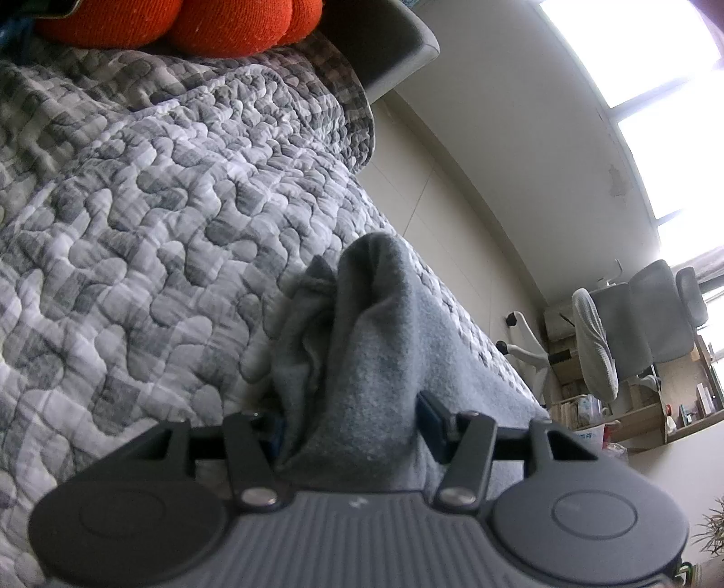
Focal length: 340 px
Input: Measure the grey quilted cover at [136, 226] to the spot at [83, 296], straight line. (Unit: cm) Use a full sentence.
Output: The spot at [83, 296] lies at a distance from the grey quilted cover at [136, 226] of about 4.1 centimetres.
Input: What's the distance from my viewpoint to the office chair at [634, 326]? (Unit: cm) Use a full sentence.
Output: Seen from the camera, the office chair at [634, 326] lies at a depth of 125.5 centimetres.
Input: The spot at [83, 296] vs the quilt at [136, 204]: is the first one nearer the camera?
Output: yes
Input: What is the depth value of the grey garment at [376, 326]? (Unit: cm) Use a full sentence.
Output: In camera coordinates, the grey garment at [376, 326] has a depth of 12.6 centimetres.
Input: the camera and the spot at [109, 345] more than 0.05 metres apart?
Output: yes
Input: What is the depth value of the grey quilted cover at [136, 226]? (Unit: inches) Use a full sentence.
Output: The grey quilted cover at [136, 226] sits 4.9 inches from the camera.
